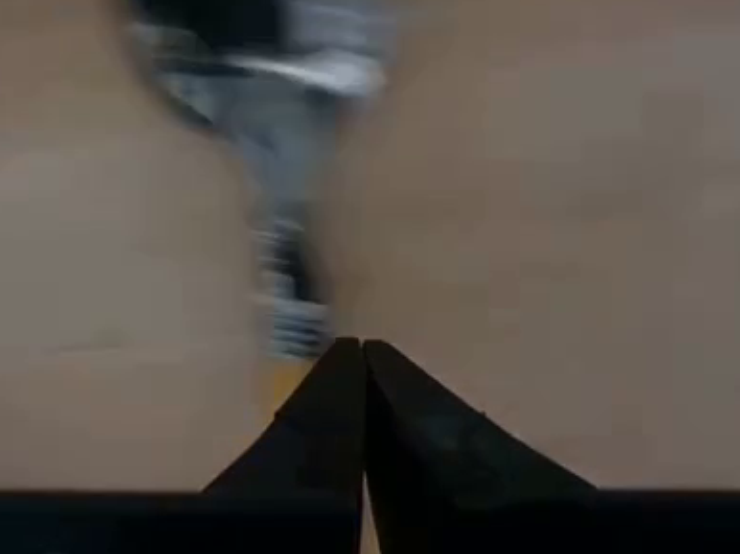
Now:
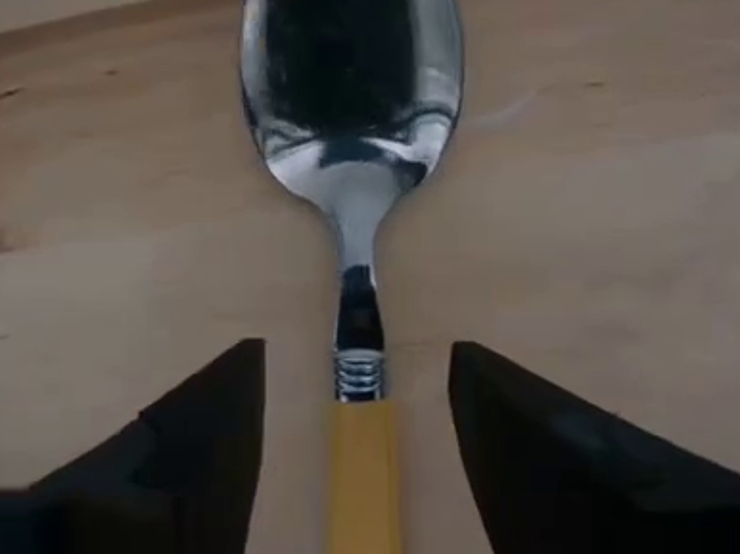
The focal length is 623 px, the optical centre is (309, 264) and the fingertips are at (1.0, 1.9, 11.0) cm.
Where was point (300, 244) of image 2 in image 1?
[214, 172]
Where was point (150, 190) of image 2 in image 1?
[24, 105]
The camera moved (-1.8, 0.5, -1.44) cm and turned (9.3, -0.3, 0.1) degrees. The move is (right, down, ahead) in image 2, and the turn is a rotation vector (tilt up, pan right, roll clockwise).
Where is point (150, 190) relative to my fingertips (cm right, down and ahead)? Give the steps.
In image 1: (24, 105)
Lens distortion: small
Without the rotation = (24, 105) rotated by (-9.3, 0.3, -0.1) degrees = (35, 210)
Parallax in x = 35 − 150 = -115 px
Pixels from centre = 35 − 309 = -274 px
Depth = (focal length × move right − pixels from centre × move ahead) ÷ parallax = (623 × (-1.8) − (-274) × (-1.44)) ÷ (-115) = (-1121.4 − 394.56) ÷ (-115) = -1515.96 ÷ (-115) = 13.2 cm
Right of the camera = (x − centre x) × depth ÷ focal length = (150 − 309) × 13.2 ÷ 623 = -3.4 cm
Down from the camera = (y − centre y) × depth ÷ focal length = (190 − 264) × 13.2 ÷ 623 = -1.6 cm
Offset = (right, down, depth) − fingertips = (-3.4, -1.6, 13.2) − (1.0, 1.9, 11.0) = (-4.4, -3.5, 2.2) cm
Between the fingers? no
